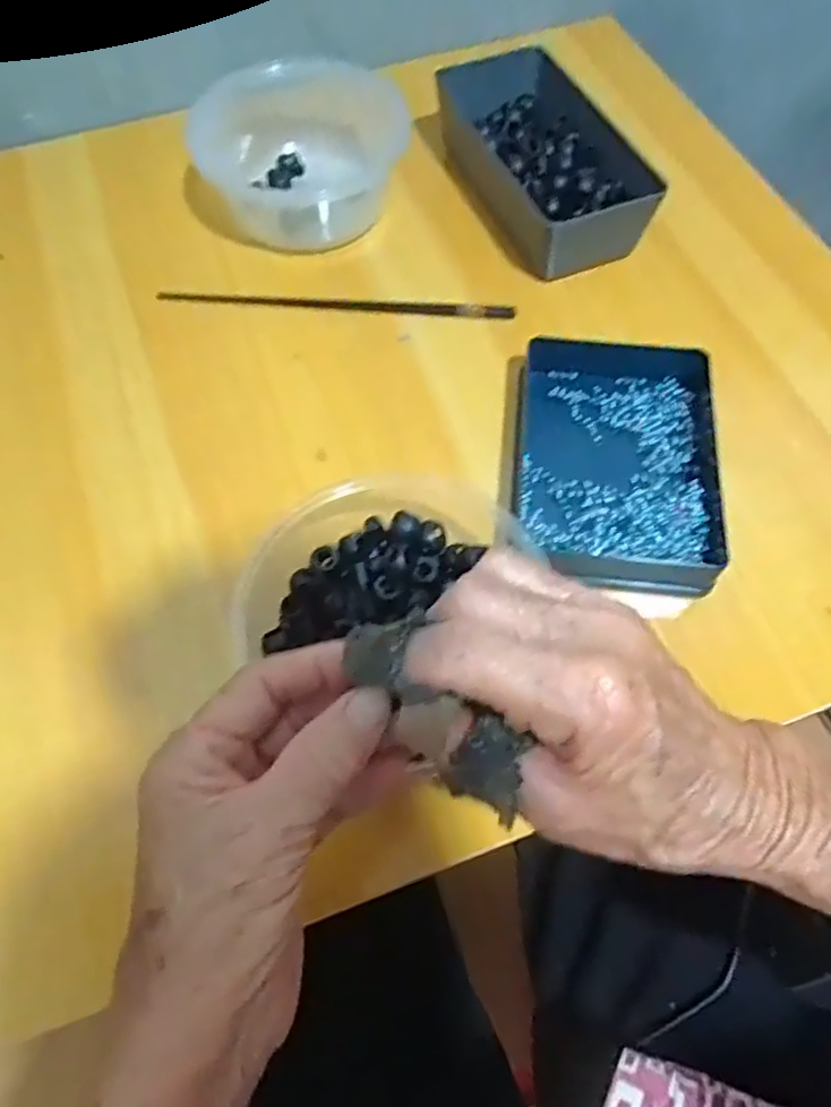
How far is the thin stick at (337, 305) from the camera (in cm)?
47.7
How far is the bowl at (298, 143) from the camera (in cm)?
51.1
